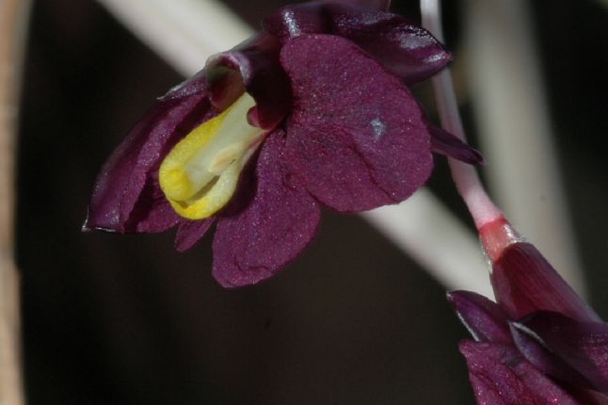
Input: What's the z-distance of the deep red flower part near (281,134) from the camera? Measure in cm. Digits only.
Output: 8.2
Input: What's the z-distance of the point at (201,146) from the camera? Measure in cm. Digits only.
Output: 8.0
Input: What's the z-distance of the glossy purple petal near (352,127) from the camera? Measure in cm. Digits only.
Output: 7.8
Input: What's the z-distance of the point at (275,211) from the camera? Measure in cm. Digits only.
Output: 8.4
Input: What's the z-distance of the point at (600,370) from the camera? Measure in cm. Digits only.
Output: 7.5
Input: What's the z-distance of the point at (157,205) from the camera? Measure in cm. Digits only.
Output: 8.5
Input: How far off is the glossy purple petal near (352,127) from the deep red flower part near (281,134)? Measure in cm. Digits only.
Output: 0.6
